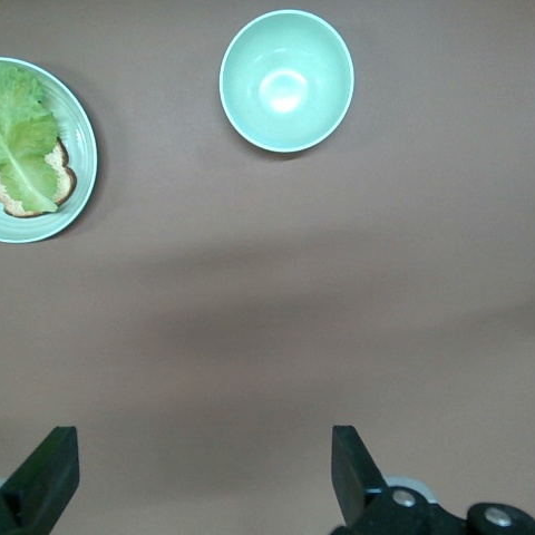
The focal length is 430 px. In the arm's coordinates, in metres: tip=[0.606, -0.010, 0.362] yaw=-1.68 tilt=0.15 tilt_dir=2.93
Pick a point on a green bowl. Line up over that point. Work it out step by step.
Green bowl: pixel (288, 66)
Where the gripper would land: (229, 250)
Offset right in the picture: about 0.067 m
Offset up in the picture: about 0.204 m
Picture right, in the arm's axes = (cos(yaw), sin(yaw)) = (cos(-1.68), sin(-1.68)) = (-0.109, -0.994)
Picture up, in the arm's axes = (-sin(yaw), cos(yaw)) = (0.994, -0.109)
Move = offset right * picture right + offset up * picture up = 0.067 * (-0.109, -0.994) + 0.204 * (0.994, -0.109) = (0.195, -0.089) m
New position = tip + move = (0.606, -0.010) + (0.195, -0.089) = (0.801, -0.099) m
Length of the move = sqrt(0.195^2 + (-0.089)^2) = 0.214 m
Already lined up (within 0.02 m)? 0.214 >= 0.02, so no
